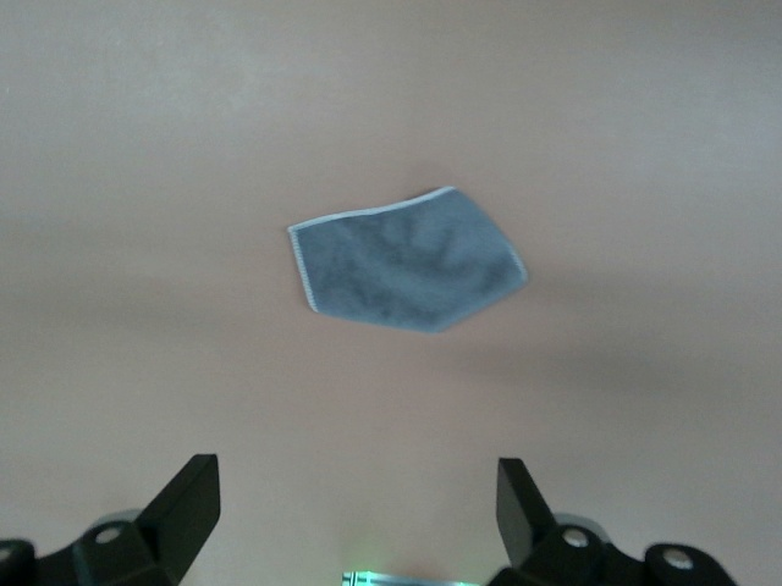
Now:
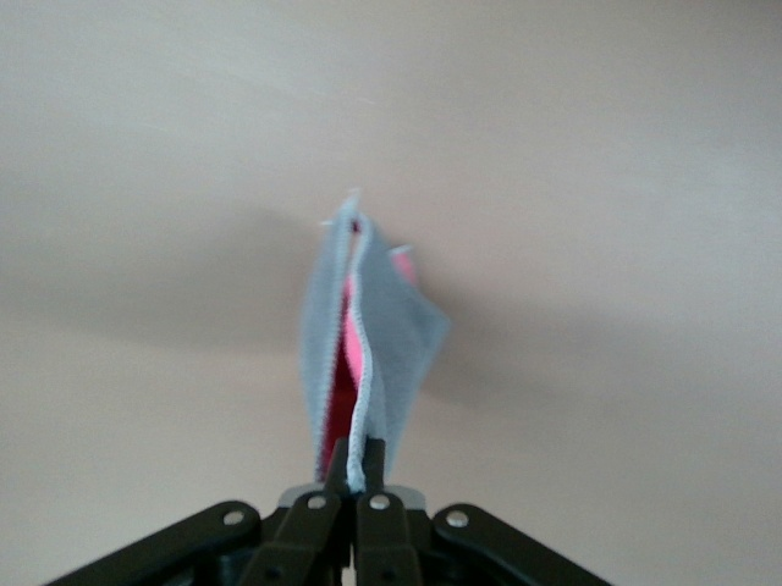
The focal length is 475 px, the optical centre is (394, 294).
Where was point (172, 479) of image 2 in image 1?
[85, 370]
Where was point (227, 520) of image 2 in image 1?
on the gripper
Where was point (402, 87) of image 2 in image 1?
[181, 30]
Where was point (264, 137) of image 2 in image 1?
[87, 89]
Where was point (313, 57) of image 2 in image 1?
[108, 18]
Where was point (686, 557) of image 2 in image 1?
[508, 397]
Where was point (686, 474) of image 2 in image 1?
[490, 325]
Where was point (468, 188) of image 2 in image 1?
[251, 105]
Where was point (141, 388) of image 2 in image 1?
[45, 301]
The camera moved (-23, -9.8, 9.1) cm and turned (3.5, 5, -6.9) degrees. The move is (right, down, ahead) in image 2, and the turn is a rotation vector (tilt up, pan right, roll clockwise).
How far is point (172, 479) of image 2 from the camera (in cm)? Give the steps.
Match in image 1: (85, 370)
Lens distortion: small
With the camera's turn undone = (85, 370) rotated by (-3.5, -5, 6.9) degrees = (9, 363)
Parallax in x = 9 - 172 = -163 px
Pixels from centre = 9 - 394 = -385 px
Depth = (focal length × move right - pixels from centre × move ahead) / parallax = (475 × (-23) - (-385) × 9.1) / (-163) = (-10925 - (-3503.5)) / (-163) = -7421.5 / (-163) = 45.5 cm
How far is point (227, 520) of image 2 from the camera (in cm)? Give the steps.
Match in image 1: it moves with the camera, so can't triangulate
Depth by eye ≈ 10.7 cm
